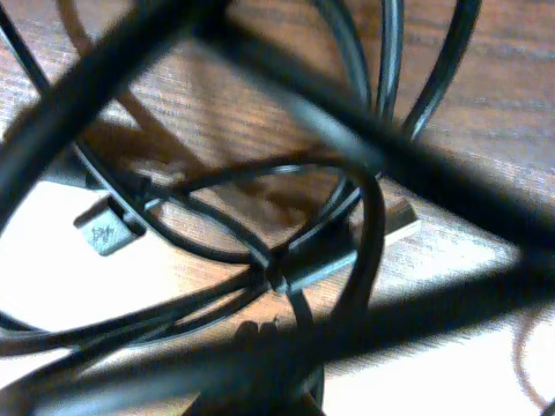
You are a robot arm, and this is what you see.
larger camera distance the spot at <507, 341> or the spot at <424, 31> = The spot at <507, 341>.
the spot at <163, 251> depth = 11.3 cm.
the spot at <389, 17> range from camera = 7.0 cm.
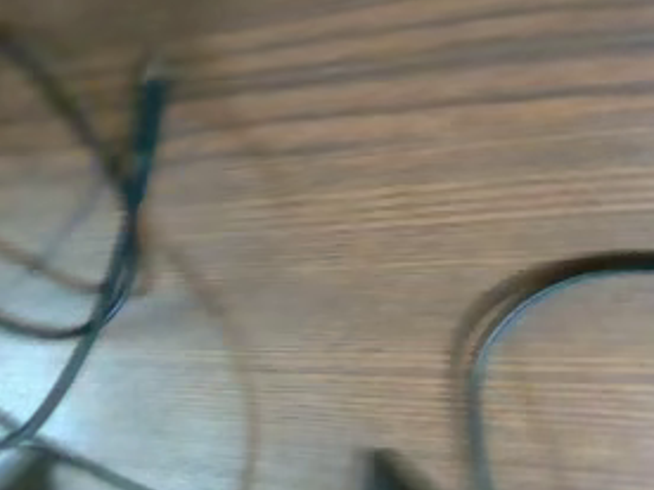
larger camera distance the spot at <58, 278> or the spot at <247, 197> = The spot at <58, 278>.
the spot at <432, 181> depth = 20.8 cm.
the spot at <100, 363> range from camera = 26.9 cm.
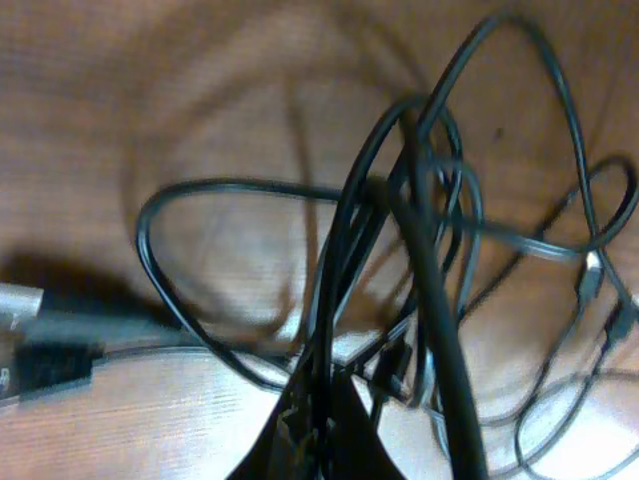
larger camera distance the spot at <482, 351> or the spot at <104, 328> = The spot at <482, 351>.
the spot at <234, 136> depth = 11.3 cm.
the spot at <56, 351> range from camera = 11.7 cm.
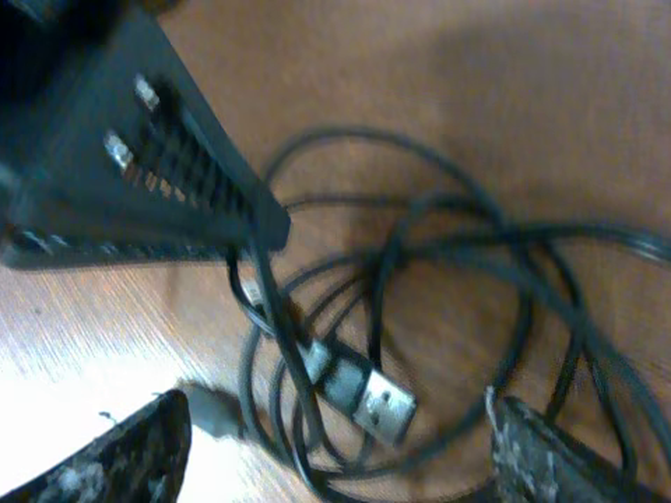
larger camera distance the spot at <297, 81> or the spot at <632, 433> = The spot at <297, 81>.
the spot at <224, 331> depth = 20.6 cm.
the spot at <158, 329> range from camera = 22.5 cm.
